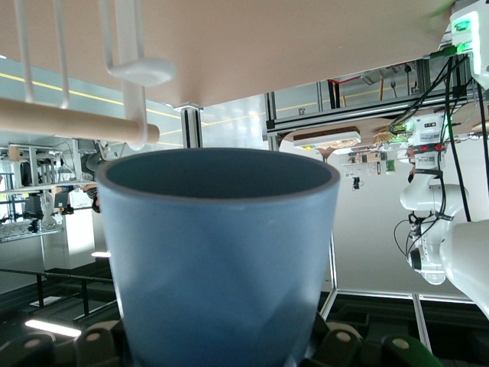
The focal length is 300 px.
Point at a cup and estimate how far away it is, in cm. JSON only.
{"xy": [218, 233], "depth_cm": 7.1}
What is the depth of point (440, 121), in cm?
107.9
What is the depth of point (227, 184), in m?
0.134
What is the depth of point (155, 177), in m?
0.119
